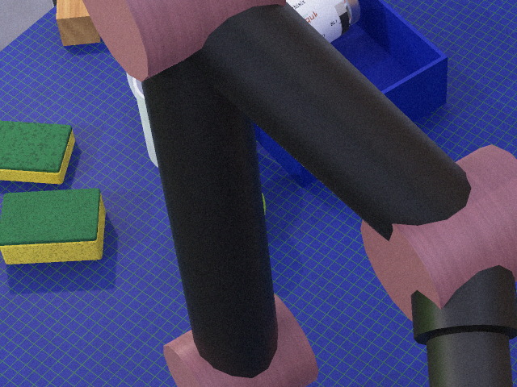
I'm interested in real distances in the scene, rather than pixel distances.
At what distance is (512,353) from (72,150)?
0.545 m

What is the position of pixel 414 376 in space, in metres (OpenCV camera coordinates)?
(0.152, 0.180, 1.420)

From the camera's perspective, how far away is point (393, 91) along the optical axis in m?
1.562

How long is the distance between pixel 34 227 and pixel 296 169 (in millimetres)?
286

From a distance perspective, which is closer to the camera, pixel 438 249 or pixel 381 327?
pixel 438 249

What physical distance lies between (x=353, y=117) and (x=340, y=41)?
79.8 cm

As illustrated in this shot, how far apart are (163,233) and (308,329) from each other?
7.88 inches

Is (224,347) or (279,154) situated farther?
(279,154)

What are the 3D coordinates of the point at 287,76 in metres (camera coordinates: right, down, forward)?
(0.018, -0.072, 0.901)

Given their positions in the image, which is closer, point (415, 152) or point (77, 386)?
point (415, 152)

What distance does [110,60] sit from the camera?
1.723m

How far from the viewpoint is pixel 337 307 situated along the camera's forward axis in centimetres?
147.8

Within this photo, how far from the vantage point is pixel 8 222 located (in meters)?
1.529

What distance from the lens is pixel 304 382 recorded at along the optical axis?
1248 millimetres

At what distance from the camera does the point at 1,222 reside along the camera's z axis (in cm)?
153.0

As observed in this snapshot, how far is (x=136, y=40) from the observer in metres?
0.864

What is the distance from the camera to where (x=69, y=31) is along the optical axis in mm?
1726

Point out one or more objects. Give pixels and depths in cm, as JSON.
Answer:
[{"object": "cube", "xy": [75, 23], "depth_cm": 171.6}]
